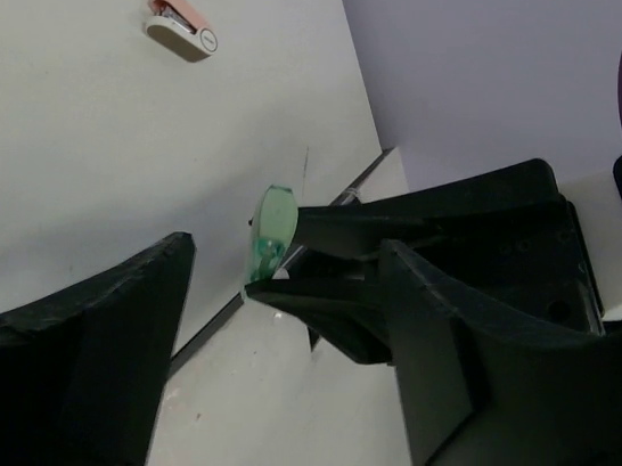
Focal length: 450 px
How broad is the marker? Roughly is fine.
14 mm

